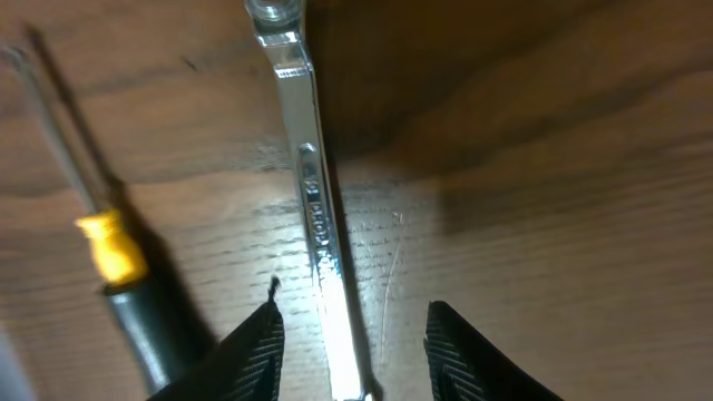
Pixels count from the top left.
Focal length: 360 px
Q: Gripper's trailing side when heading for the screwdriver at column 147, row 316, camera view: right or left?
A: right
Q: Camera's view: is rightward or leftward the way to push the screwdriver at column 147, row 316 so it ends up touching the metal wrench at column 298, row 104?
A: rightward
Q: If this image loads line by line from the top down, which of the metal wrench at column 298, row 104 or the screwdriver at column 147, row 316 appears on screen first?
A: the metal wrench
